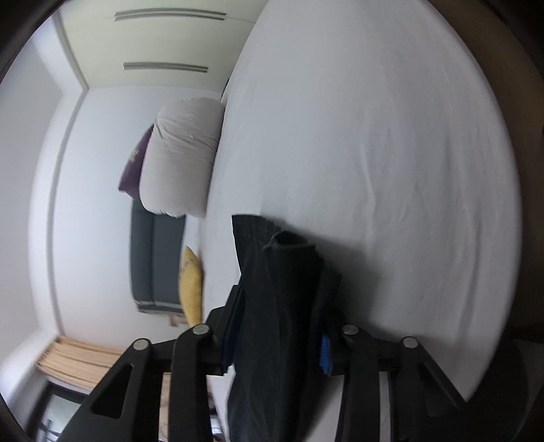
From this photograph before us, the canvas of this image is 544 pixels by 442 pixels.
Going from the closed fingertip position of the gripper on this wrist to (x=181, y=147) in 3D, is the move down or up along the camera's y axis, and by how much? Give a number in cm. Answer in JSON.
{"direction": "up", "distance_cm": 47.0}

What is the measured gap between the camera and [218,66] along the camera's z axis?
5.445ft

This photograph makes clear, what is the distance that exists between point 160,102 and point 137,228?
1.543 meters

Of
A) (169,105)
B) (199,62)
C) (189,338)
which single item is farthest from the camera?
(199,62)

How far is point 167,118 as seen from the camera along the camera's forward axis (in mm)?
907

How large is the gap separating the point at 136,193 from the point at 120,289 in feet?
5.325

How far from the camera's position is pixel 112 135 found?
5.785 feet

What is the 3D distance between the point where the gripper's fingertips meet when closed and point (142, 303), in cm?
255.0

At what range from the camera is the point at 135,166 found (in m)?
1.037

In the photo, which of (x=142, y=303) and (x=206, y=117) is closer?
(x=206, y=117)

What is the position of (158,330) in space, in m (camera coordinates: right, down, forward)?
(-1.439, 1.238, 2.148)

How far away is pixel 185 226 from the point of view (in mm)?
2127

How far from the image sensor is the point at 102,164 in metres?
1.769

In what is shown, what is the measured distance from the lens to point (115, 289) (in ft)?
6.357

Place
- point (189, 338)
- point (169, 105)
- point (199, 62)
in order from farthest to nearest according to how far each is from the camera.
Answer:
point (199, 62) > point (169, 105) > point (189, 338)

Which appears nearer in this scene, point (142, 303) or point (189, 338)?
point (189, 338)

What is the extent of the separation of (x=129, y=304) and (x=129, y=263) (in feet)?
1.724

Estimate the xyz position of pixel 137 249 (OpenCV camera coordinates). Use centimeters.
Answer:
(-150.3, 18.2, 197.7)

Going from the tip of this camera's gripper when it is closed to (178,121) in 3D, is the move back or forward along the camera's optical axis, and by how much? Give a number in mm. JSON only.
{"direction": "forward", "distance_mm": 777}

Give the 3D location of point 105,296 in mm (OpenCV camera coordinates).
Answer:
(-2062, 787, 1886)

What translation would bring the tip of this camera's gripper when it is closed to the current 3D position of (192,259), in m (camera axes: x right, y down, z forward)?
(-0.474, 0.123, 1.046)

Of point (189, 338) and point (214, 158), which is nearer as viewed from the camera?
point (189, 338)

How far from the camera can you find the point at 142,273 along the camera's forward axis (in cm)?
201.1

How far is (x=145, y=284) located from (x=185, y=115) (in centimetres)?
192.5

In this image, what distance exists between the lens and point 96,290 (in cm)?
183.6

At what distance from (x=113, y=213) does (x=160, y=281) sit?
97.6cm

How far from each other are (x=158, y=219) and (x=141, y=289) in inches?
33.34
